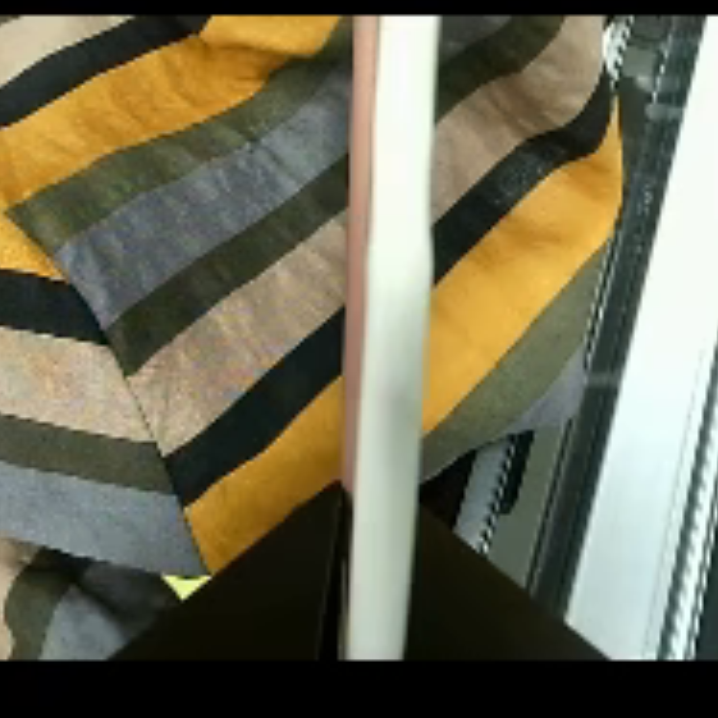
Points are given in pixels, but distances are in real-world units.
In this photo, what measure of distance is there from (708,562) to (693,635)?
0.076ft

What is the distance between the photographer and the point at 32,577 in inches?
8.89

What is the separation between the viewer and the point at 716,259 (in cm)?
33.1

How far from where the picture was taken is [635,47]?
1.194 feet

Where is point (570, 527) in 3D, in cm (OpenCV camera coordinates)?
(6.6, 5.3, 28.9)

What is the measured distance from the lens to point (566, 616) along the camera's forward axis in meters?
0.278

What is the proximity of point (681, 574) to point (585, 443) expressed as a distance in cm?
4.9

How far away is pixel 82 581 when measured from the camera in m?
0.227

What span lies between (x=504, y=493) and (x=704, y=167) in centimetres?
15.1

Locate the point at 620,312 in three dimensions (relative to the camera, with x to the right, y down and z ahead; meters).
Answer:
(0.090, -0.016, 0.320)

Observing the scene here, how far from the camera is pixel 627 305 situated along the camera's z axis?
1.054 feet

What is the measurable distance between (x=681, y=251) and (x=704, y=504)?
93 mm

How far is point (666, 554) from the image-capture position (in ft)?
0.943

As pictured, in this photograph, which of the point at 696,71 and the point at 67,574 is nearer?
the point at 67,574

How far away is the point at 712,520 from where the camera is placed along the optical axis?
29.1 cm

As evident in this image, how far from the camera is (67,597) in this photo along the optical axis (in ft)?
0.732

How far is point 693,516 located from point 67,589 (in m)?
0.189

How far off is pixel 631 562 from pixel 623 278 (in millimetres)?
100

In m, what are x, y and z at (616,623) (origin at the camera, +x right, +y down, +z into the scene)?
(0.077, 0.080, 0.278)

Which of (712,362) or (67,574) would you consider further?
(712,362)
